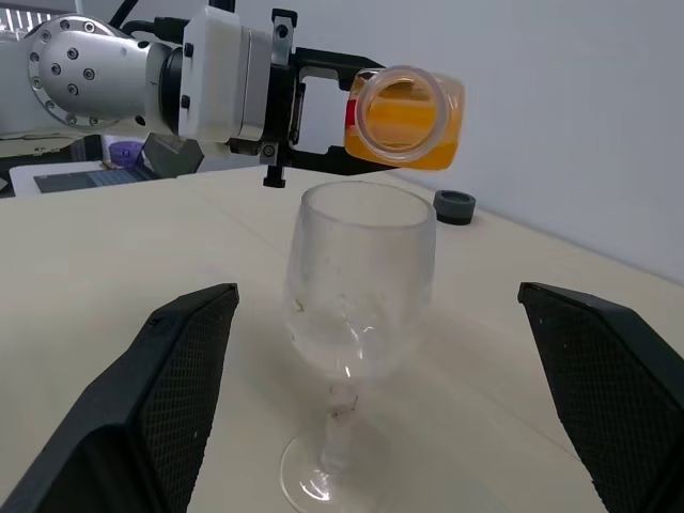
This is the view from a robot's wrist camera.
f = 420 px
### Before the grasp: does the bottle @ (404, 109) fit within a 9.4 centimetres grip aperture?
Yes.

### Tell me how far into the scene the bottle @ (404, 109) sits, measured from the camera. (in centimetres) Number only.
18.6

